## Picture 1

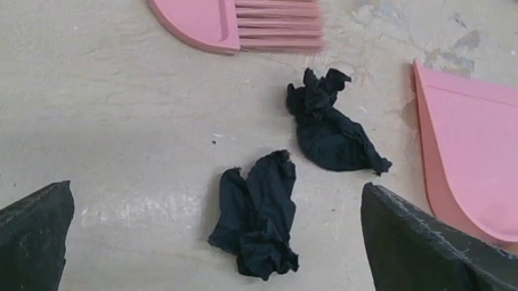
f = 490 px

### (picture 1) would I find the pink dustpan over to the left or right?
right

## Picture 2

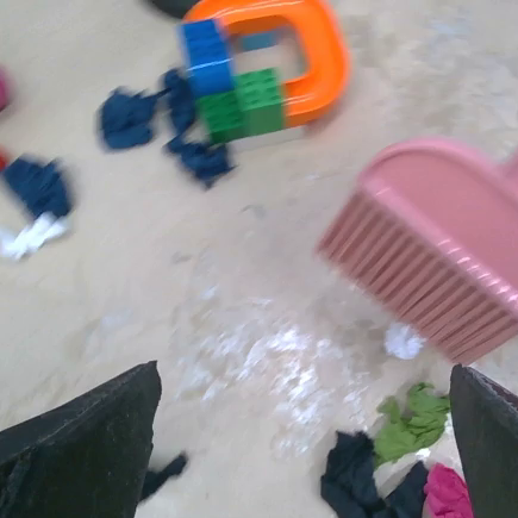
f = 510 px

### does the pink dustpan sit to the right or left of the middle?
right

